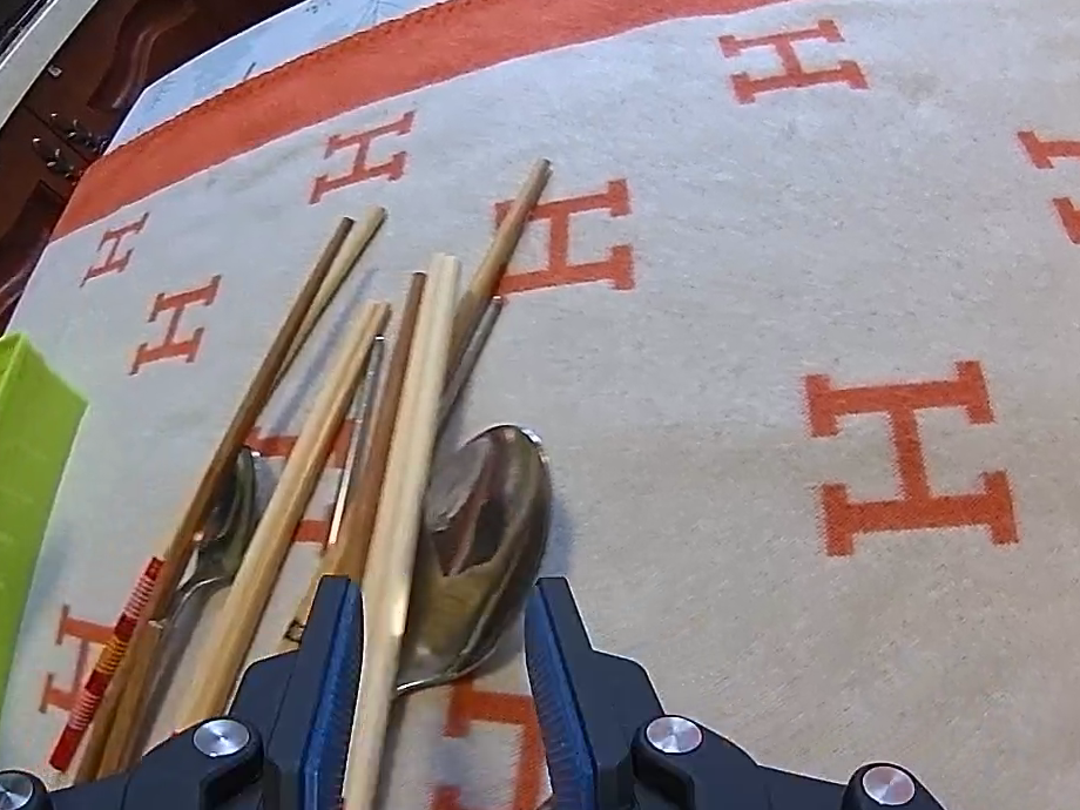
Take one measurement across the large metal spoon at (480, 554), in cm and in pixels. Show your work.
Real size: about 6.1 cm
Edges: (455, 679), (506, 425)
Size in pixels = sqrt((506 - 455)^2 + (679 - 425)^2) = 259 px
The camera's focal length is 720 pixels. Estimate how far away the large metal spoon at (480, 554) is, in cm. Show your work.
Distance = focal length * real size / size in pixels = 720 * 6.1 / 259 = 17.0 cm
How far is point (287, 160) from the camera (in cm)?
32.1
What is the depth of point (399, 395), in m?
0.20
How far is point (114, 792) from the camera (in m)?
0.07
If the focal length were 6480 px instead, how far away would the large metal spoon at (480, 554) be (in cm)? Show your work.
Distance = focal length * real size / size in pixels = 6480 * 6.1 / 259 = 152.6 cm
